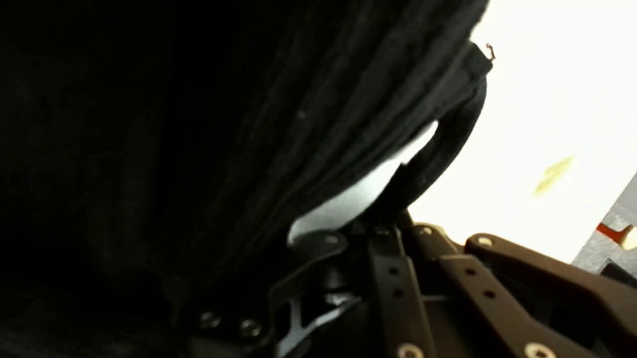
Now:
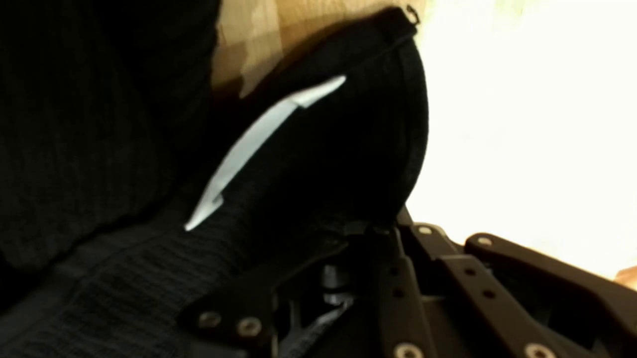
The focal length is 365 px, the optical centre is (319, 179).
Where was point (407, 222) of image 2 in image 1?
on the gripper
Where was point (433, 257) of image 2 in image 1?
on the gripper
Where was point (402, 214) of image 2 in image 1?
on the gripper
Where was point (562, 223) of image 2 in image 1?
[488, 120]
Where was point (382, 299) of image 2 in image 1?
on the gripper
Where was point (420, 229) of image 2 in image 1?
on the gripper
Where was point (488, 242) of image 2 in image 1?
on the gripper
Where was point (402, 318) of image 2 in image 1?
on the gripper
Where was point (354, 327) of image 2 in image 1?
on the gripper
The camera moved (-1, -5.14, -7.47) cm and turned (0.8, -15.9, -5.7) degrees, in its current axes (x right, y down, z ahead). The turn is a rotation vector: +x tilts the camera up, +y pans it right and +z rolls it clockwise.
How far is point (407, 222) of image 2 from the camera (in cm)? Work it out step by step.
Same point in image 1: it moves with the camera, so can't triangulate
Depth ≈ 13.8 cm
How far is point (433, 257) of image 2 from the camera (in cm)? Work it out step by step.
Same point in image 1: it moves with the camera, so can't triangulate
Depth ≈ 11.0 cm
